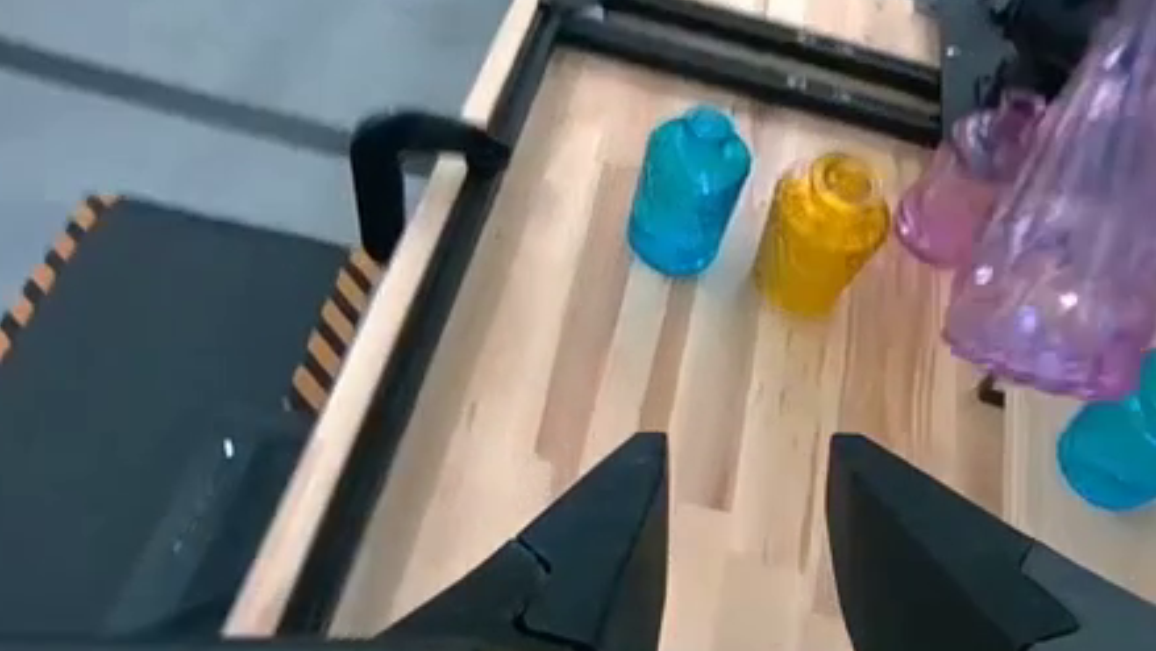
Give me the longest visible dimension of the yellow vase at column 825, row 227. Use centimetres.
10.3cm.

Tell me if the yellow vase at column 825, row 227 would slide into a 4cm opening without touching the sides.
Nope.

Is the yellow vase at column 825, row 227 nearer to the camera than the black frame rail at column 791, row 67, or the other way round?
The yellow vase.

